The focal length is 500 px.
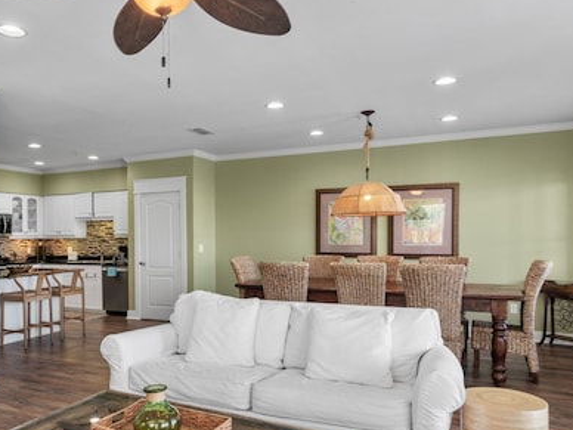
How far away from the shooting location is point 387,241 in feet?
22.6

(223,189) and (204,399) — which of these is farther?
(223,189)

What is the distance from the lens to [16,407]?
11.6ft

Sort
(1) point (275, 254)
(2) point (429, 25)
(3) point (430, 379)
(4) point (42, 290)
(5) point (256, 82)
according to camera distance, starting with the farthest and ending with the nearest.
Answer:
(1) point (275, 254) > (4) point (42, 290) > (5) point (256, 82) > (2) point (429, 25) > (3) point (430, 379)

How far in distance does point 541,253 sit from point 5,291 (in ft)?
21.0

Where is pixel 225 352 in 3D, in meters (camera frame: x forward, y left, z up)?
(3.24, 0.41, -0.91)

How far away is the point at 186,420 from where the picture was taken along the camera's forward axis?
6.69 feet

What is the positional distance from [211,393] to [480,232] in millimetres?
4723

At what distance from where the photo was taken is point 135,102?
4.61 meters

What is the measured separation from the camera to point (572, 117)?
6000 millimetres

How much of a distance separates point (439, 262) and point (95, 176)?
584 cm

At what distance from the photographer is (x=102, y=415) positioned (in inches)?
83.7

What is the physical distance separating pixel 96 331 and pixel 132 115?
3093 millimetres

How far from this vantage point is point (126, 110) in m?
4.85

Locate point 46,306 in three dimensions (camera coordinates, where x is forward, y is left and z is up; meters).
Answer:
(6.32, 3.25, -1.24)

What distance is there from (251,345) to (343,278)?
1.47 m

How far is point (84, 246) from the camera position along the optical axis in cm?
883

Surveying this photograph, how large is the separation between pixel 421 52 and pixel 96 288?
6483mm

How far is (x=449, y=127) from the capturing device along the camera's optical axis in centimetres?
633

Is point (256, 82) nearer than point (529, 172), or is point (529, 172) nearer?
point (256, 82)

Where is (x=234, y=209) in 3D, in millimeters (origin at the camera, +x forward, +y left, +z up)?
(7762, 842, 91)

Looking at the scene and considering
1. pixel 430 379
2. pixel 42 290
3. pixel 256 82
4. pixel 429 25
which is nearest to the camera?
pixel 430 379

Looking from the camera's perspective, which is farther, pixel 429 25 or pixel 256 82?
pixel 256 82
